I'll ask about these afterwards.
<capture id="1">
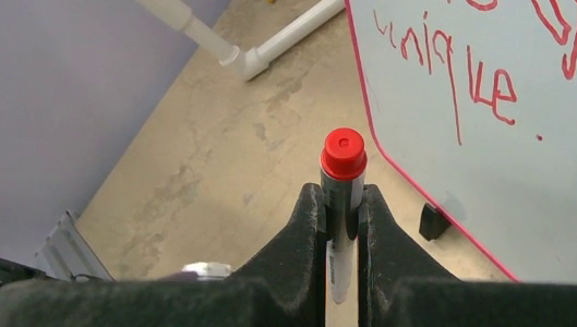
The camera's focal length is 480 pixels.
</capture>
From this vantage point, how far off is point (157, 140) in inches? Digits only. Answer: 30.2
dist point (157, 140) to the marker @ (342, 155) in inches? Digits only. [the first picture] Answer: 27.3
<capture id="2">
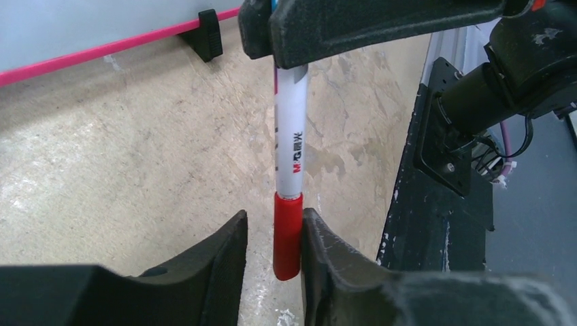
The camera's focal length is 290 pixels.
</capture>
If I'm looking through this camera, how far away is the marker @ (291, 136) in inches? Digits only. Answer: 3.6
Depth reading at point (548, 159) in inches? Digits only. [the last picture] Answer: 17.4
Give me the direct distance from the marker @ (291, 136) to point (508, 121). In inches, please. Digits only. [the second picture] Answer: 18.6
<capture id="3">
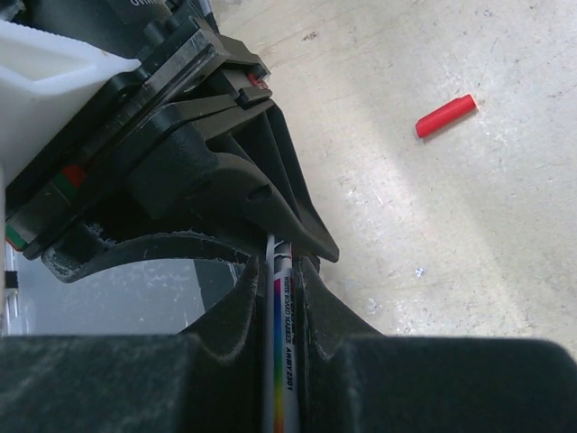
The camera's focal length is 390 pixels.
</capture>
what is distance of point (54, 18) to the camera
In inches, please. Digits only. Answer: 4.2
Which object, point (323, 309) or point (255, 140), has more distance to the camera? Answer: point (255, 140)
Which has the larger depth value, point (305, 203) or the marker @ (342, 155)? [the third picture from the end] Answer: point (305, 203)
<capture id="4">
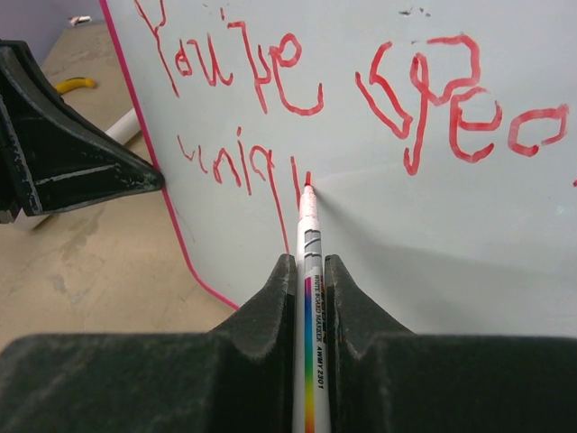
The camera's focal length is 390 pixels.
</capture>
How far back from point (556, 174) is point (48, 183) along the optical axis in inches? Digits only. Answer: 6.0
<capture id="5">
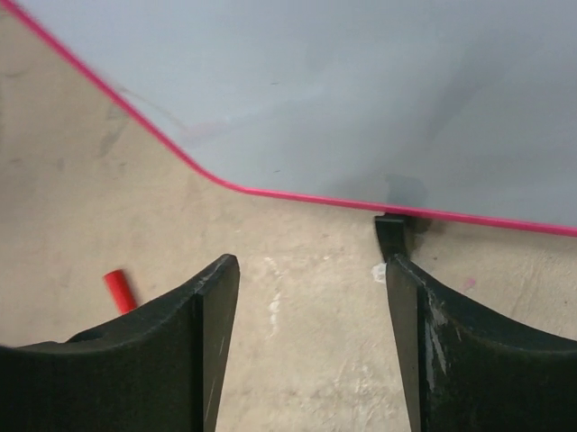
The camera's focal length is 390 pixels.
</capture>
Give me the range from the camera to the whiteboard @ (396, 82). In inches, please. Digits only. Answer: 4.2
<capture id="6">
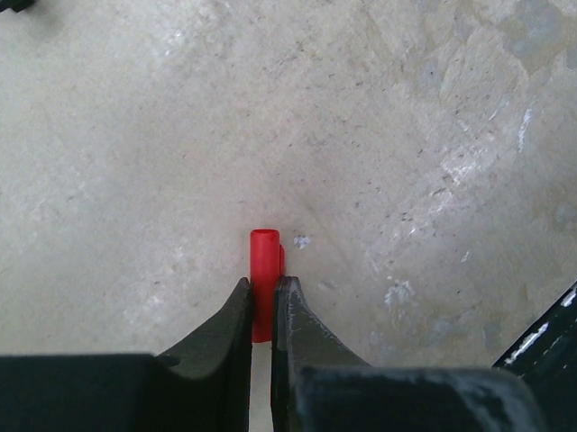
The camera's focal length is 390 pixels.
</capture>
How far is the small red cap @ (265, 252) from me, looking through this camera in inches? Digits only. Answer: 5.6
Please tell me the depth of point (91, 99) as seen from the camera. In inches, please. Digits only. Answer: 5.9
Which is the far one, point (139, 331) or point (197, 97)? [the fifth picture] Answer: point (197, 97)
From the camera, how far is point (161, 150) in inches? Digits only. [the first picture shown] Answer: 29.3
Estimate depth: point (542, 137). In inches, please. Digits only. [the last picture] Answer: 6.1
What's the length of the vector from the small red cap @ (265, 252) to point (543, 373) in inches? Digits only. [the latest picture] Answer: 5.1
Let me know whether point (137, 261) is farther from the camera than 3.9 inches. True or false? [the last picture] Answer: true
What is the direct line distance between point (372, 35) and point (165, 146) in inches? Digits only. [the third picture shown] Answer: 11.3
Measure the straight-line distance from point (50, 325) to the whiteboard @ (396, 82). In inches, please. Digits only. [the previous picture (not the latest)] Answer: 14.2
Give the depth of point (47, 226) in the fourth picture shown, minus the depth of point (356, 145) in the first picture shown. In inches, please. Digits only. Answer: 16.1
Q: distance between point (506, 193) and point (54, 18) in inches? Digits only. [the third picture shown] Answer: 10.2
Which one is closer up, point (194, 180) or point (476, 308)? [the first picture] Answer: point (476, 308)
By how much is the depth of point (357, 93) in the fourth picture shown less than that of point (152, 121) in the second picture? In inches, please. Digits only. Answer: 1.4
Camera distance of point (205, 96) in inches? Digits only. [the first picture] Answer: 29.1
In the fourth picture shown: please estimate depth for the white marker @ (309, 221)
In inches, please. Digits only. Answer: 6.2
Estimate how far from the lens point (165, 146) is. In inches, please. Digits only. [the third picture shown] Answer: 3.6
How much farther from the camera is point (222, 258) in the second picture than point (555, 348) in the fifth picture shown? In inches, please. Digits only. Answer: 0.9
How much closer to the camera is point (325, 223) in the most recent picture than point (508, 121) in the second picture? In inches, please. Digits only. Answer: 10.8
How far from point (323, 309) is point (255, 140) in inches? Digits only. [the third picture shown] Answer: 3.4
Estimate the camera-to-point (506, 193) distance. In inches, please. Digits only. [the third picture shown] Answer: 10.1
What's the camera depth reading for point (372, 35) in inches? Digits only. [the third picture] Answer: 12.8
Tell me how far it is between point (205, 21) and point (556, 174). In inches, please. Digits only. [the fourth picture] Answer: 6.4
